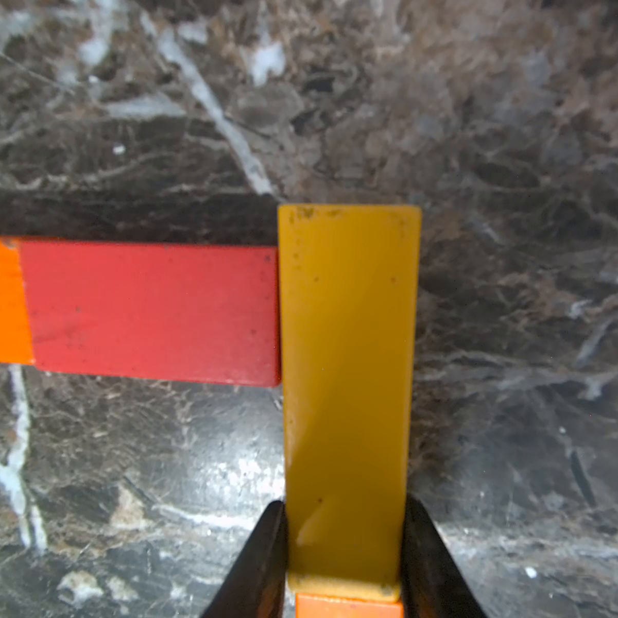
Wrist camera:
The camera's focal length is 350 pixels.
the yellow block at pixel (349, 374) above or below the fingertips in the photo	above
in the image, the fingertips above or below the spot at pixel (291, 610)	above
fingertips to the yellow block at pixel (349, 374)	4.3cm
